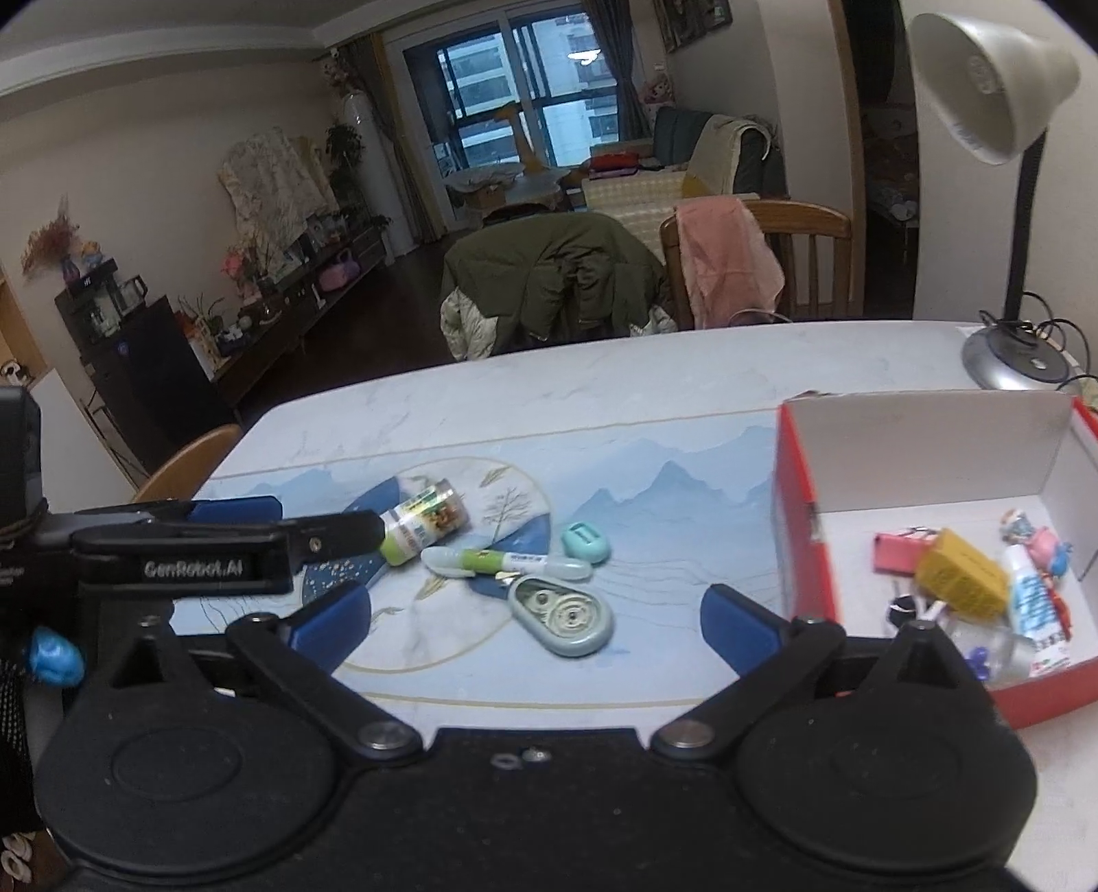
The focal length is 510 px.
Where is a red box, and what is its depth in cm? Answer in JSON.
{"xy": [800, 549], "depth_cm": 26.3}
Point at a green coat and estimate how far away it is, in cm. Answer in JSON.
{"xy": [556, 282], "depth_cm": 123.2}
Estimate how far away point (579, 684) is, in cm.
31.3
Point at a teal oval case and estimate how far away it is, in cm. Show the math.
Position in the image: (585, 543)
Edge pixels: (565, 528), (604, 562)
Apparent size = √((604 − 565)² + (562 − 528)²) = 52 px
Real size ≈ 4.0 cm
Depth = focal length × real size / apparent size = 510 × 4.0 / 52 = 39.2 cm
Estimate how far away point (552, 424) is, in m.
0.534
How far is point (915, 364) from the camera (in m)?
0.463
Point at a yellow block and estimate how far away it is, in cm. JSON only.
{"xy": [961, 577], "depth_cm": 23.7}
